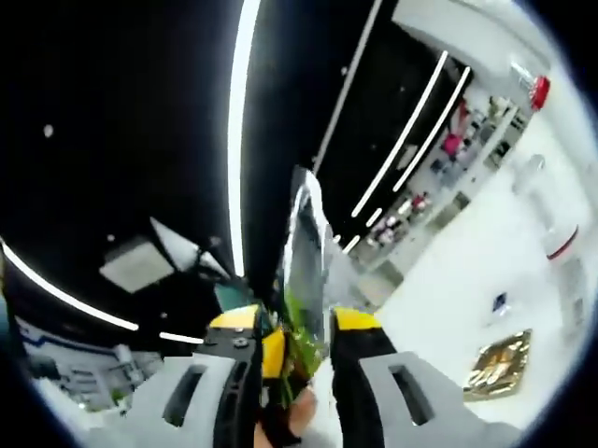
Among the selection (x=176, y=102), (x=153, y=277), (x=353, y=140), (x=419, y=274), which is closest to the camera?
(x=419, y=274)

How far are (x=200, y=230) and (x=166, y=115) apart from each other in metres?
1.915

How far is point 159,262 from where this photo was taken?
2.405 meters

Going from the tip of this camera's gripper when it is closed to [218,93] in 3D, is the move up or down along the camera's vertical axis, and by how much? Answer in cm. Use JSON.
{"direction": "up", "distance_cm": 145.2}

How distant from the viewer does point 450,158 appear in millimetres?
3349

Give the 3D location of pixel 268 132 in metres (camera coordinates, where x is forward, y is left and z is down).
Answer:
(2.427, 0.385, -1.203)

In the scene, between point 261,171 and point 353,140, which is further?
point 353,140

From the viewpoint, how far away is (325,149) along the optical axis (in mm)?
2984

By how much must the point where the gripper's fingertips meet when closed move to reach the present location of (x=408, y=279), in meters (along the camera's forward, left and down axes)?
(0.504, -0.400, 0.156)

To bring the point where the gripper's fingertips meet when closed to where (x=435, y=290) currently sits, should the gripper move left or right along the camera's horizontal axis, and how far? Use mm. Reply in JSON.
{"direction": "right", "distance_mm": 286}

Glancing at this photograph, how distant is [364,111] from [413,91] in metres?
1.397

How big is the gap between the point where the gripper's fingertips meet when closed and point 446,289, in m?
0.333

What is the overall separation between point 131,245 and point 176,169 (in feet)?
3.751

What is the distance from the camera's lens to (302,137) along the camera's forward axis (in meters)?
2.741

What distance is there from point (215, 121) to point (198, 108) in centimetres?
26.8

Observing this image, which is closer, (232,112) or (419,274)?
(419,274)

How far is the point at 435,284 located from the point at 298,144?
279.9cm

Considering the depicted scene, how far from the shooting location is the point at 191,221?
2.750 m

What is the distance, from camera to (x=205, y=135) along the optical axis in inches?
77.95

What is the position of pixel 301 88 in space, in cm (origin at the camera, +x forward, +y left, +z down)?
(207.9, -4.6, -168.7)

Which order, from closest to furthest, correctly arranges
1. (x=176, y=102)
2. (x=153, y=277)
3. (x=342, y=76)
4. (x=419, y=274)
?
(x=419, y=274) → (x=176, y=102) → (x=342, y=76) → (x=153, y=277)

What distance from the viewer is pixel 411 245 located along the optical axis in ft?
7.799

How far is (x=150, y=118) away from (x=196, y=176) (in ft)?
3.355

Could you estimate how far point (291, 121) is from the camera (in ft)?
8.029

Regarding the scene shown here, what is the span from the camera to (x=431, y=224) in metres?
2.148

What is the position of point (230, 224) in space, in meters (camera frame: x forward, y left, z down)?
(2.946, 1.038, 0.029)

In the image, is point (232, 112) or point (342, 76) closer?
point (232, 112)
